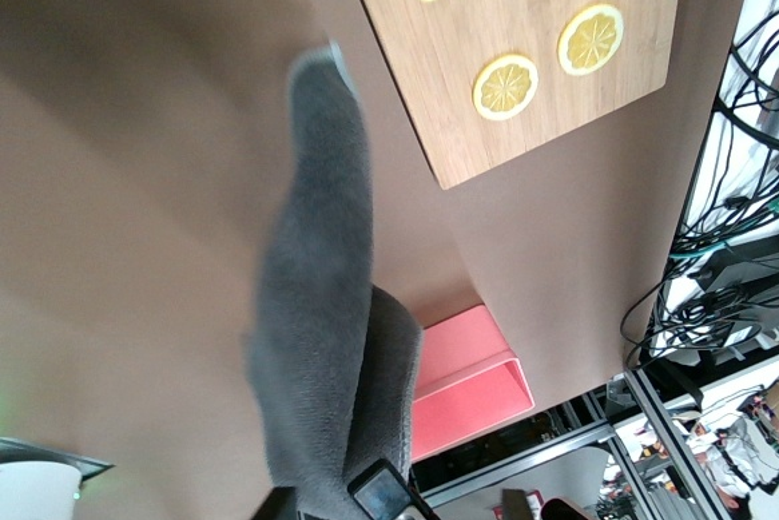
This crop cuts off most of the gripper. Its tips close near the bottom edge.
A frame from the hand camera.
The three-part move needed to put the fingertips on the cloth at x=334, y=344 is 0.040 m to the left, 0.038 m up and 0.108 m forward.
